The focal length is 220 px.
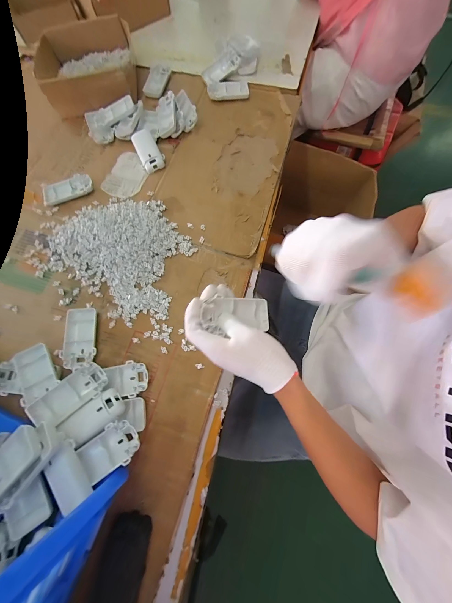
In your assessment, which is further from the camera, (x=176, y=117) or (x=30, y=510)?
(x=176, y=117)

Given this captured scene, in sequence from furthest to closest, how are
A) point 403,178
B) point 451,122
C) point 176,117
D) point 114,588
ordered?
point 403,178
point 451,122
point 176,117
point 114,588

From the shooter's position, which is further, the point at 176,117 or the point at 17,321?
the point at 176,117

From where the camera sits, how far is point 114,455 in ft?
0.920

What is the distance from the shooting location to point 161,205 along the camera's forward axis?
42.3 centimetres

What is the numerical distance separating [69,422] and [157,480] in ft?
0.473

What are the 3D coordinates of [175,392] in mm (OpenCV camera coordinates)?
(-79, 141, 335)

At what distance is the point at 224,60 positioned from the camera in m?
0.516

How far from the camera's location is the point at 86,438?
0.284 metres

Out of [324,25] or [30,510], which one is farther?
[324,25]

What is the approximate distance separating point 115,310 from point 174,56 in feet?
2.165

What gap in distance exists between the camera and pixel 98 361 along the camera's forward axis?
0.348m

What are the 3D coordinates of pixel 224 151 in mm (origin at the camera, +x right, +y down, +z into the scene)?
(-4, -327, 472)

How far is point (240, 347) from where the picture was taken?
9.31 inches

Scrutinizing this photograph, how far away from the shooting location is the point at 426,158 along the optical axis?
54.12 inches

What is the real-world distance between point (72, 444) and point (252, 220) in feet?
1.453

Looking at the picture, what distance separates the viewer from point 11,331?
36.6cm

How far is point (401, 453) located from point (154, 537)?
0.332 metres

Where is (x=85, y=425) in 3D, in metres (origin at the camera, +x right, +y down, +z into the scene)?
(-0.190, 0.168, 0.291)

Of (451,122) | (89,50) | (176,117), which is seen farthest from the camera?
(451,122)

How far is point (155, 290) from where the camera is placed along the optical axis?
0.379 m

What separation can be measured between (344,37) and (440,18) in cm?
20.1

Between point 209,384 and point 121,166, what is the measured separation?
0.478m
